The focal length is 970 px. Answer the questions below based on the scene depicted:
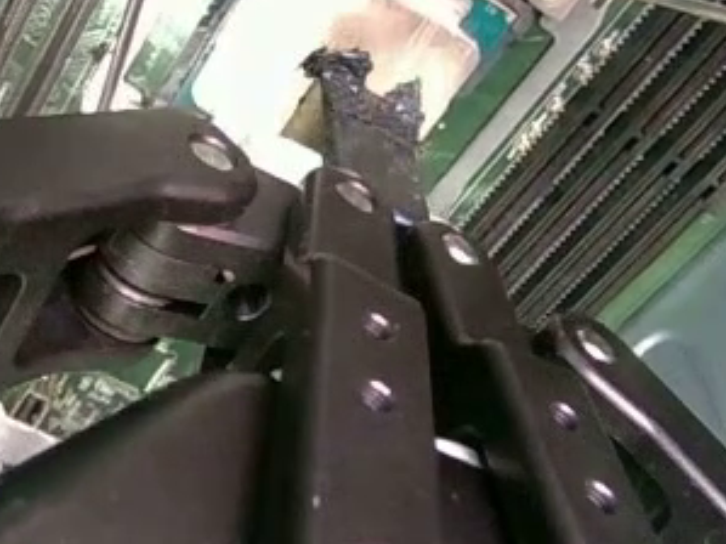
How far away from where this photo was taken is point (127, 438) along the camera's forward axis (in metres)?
0.074

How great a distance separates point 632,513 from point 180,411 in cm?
4.1

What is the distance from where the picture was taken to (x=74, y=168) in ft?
0.310

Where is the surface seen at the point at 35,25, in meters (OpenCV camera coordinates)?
(-0.062, -0.046, 0.174)

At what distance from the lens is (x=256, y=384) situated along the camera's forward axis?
0.087m

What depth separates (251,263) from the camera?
112mm

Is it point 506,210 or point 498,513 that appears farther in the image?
point 506,210

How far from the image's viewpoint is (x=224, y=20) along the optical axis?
172mm

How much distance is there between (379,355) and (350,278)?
0.52 inches

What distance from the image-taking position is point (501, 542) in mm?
87

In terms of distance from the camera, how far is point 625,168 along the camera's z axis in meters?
0.196

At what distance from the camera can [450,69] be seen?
177 millimetres

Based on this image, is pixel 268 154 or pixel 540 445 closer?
pixel 540 445

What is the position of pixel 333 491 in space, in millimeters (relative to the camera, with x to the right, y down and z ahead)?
(-2, 15, 70)

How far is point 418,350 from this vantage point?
0.312 ft

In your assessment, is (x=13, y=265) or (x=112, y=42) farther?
(x=112, y=42)

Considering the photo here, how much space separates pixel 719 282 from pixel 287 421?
15.2 centimetres

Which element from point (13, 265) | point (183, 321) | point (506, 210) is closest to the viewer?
point (13, 265)

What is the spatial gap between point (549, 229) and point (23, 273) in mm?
134

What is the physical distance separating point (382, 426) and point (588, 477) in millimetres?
23

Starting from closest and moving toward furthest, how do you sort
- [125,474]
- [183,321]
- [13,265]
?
1. [125,474]
2. [13,265]
3. [183,321]

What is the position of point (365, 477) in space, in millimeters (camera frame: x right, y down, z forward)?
(0, 15, 73)

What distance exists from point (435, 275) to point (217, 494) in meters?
0.055
